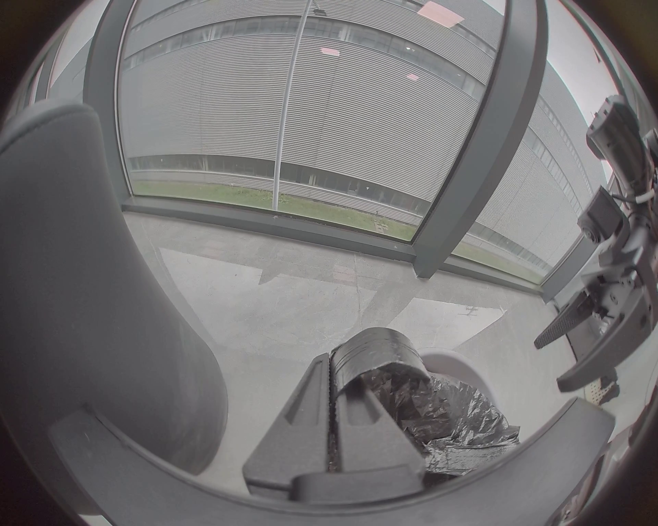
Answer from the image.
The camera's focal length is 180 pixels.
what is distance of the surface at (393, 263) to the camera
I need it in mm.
678 millimeters
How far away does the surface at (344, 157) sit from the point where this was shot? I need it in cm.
48.4 centimeters
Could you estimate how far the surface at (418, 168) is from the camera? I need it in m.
0.491 meters
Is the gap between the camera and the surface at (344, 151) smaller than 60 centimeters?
Yes
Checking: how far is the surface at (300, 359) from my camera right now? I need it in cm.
35.9 centimeters
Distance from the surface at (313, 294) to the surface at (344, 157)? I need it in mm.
416 millimeters
